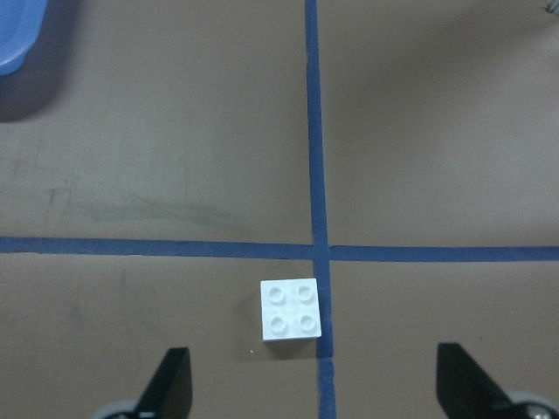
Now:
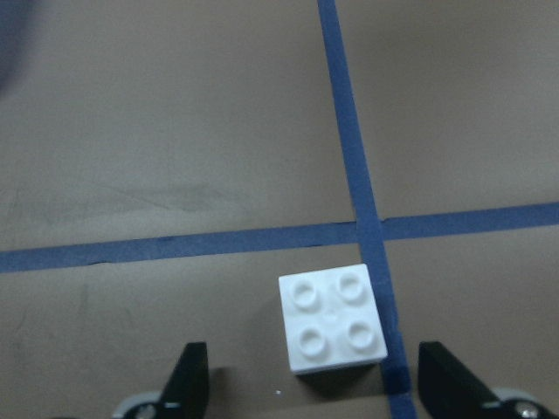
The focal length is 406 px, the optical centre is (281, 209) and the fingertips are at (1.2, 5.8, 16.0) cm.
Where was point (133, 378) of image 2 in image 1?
[157, 335]
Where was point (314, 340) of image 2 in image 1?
[279, 323]
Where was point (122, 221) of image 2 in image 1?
[150, 225]
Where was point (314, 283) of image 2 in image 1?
[282, 288]
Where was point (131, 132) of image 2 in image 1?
[157, 155]
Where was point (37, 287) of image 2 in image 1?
[88, 267]
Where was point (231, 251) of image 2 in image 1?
[227, 256]
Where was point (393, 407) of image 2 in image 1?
[320, 365]
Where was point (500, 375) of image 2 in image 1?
[387, 353]
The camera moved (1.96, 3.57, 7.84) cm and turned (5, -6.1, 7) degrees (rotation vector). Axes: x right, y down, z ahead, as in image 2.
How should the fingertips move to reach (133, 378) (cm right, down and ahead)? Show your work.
Match in image 1: (157, 335)
Lens distortion: small
Corrected for the turn = (157, 335) rotated by (-5, 6.1, -7) degrees = (218, 383)
Parallax in x = 218 - 133 = 85 px
Pixels from centre = 218 - 281 = -63 px
Depth = (focal length * move right - pixels from centre * move ahead) / parallax = (406 * 1.96 - (-63) * 7.84) / 85 = (795.76 - (-493.92)) / 85 = 1289.68 / 85 = 15.2 cm
Right of the camera = (x - centre x) * depth / focal length = (133 - 281) * 15.2 / 406 = -5.5 cm
Down from the camera = (y - centre y) * depth / focal length = (378 - 209) * 15.2 / 406 = 6.3 cm
From the fingertips = (right, down, depth) - fingertips = (-5.5, 6.3, 15.2) - (1.2, 5.8, 16.0) = (-6.7, 0.5, -0.8) cm
Between the fingers? no
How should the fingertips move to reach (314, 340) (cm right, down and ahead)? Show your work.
Match in image 1: (279, 323)
Lens distortion: small
Corrected for the turn = (279, 323) rotated by (-5, 6.1, -7) degrees = (340, 360)
Parallax in x = 340 - 314 = 26 px
Pixels from centre = 340 - 281 = 59 px
Depth = (focal length * move right - pixels from centre * move ahead) / parallax = (406 * 1.96 - 59 * 7.84) / 26 = (795.76 - 462.56) / 26 = 333.2 / 26 = 12.8 cm
Right of the camera = (x - centre x) * depth / focal length = (314 - 281) * 12.8 / 406 = 1.0 cm
Down from the camera = (y - centre y) * depth / focal length = (340 - 209) * 12.8 / 406 = 4.1 cm
From the fingertips = (right, down, depth) - fingertips = (1.0, 4.1, 12.8) - (1.2, 5.8, 16.0) = (-0.2, -1.7, -3.2) cm
Between the fingers? no
